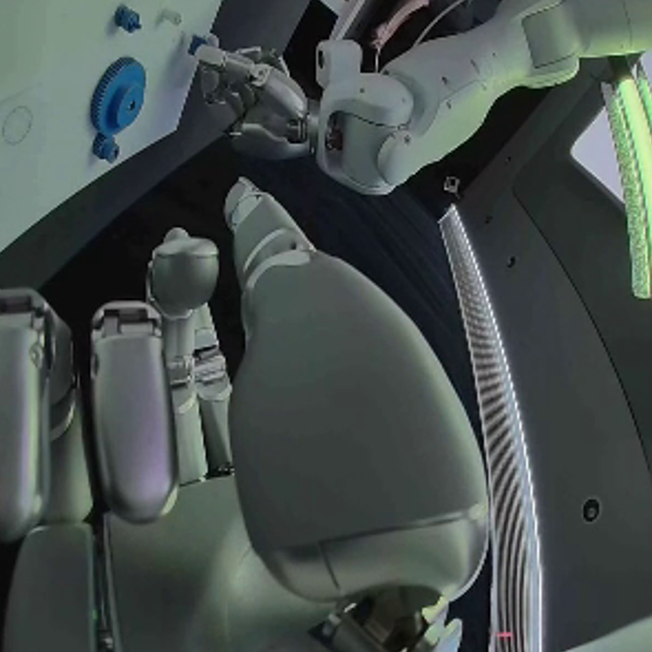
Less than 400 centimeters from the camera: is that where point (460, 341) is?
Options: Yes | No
Yes
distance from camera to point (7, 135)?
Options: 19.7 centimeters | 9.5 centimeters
9.5 centimeters
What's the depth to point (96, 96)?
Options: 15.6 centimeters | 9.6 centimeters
15.6 centimeters
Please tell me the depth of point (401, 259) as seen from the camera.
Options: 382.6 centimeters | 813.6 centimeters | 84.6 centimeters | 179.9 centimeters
179.9 centimeters
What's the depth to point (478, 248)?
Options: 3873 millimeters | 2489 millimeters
2489 millimeters
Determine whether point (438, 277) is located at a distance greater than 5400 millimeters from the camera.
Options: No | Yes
No
